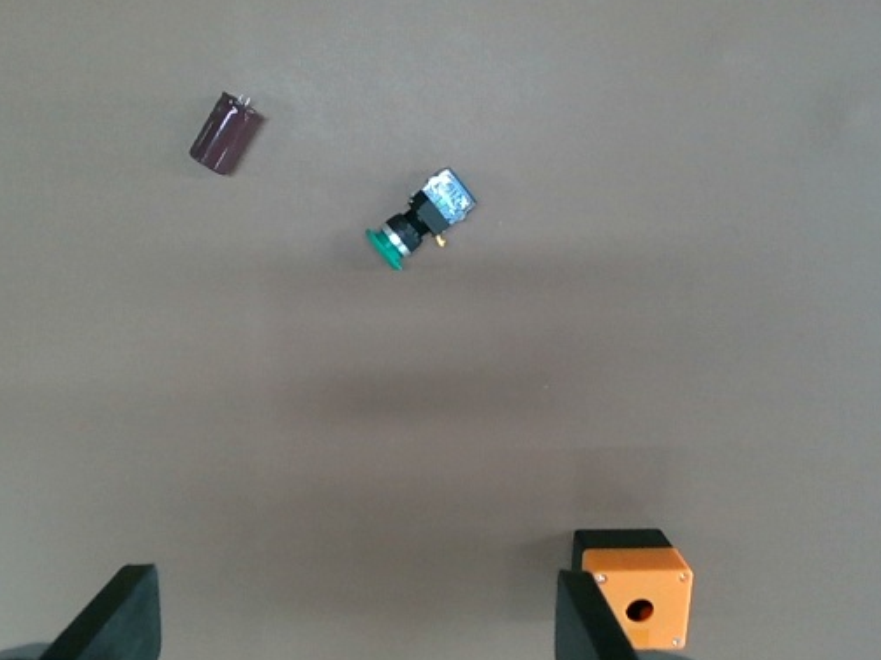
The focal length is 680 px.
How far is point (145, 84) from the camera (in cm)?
48.6
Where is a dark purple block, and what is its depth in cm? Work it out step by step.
Position in the image: (235, 121)
Opposite edges: (208, 166), (247, 99)
Apparent size = sqrt((247 - 208)**2 + (166 - 99)**2) = 78 px
True size ~ 5.4 cm
Distance from the camera = focal length * true size / apparent size = 680 * 5.4 / 78 = 47.1 cm
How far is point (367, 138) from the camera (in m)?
0.495
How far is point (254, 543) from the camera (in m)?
0.577
